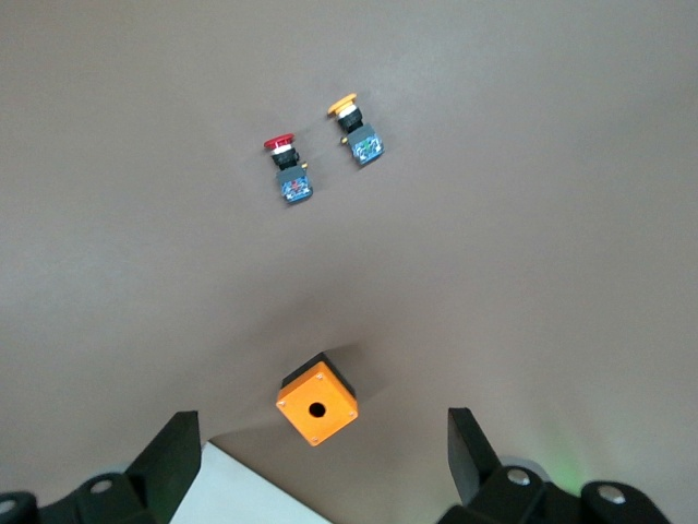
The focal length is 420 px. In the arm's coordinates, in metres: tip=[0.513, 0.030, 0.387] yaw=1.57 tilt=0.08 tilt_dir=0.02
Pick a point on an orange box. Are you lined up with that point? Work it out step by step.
Orange box: at (316, 399)
Going straight down, the gripper lands at: (339, 252)
Gap right in the picture ≈ -0.031 m
Gap up in the picture ≈ -0.172 m
Picture right, in the arm's axes = (cos(yaw), sin(yaw)) = (cos(1.57), sin(1.57)) = (0.001, 1.000)
Picture up, in the arm's axes = (-sin(yaw), cos(yaw)) = (-1.000, 0.001)
Move = gap right * picture right + gap up * picture up = -0.031 * (0.001, 1.000) + (-0.172) * (-1.000, 0.001) = (0.172, -0.031) m
New position = tip + move = (0.513, 0.030) + (0.172, -0.031) = (0.685, -0.001) m
Distance to move = sqrt(0.172^2 + (-0.031)^2) = 0.175 m
Lined up (within 0.02 m)? 0.175 >= 0.02, so no
